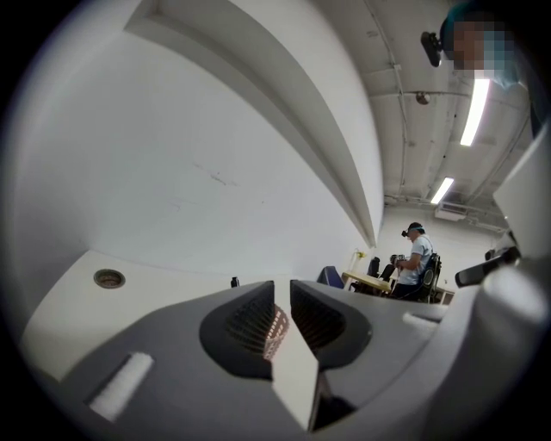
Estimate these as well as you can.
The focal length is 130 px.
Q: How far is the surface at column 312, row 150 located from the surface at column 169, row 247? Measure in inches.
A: 28.8 inches
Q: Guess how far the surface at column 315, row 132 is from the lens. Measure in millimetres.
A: 558 millimetres
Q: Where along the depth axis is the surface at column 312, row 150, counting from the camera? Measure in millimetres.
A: 627 millimetres
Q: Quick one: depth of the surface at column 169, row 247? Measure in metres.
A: 0.283 metres
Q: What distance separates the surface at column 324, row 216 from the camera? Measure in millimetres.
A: 817 millimetres
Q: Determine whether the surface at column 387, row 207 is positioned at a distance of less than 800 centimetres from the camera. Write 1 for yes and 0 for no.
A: 1
